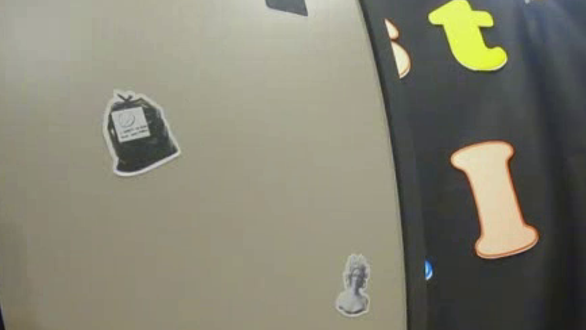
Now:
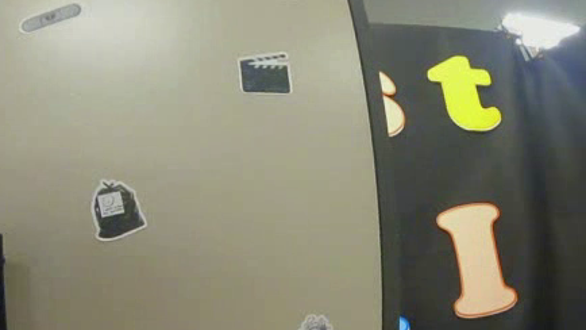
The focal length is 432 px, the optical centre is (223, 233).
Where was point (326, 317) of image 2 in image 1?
[364, 257]
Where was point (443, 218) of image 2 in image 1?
[457, 157]
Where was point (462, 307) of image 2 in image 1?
[483, 247]
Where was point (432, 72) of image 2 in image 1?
[434, 15]
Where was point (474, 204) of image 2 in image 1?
[487, 143]
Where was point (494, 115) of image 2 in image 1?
[500, 55]
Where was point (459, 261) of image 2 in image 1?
[477, 200]
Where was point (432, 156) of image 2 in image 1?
[442, 96]
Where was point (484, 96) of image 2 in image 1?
[487, 37]
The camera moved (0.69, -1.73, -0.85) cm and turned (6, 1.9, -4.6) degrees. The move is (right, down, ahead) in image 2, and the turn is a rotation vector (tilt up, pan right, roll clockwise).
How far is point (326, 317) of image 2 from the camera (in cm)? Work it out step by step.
Match in image 1: (364, 257)
Lens distortion: too large to triangulate
Estimated depth: about 30.9 cm
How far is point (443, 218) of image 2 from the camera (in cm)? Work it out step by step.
Match in image 1: (457, 157)
Lens distortion: too large to triangulate
Estimated depth: about 89.5 cm
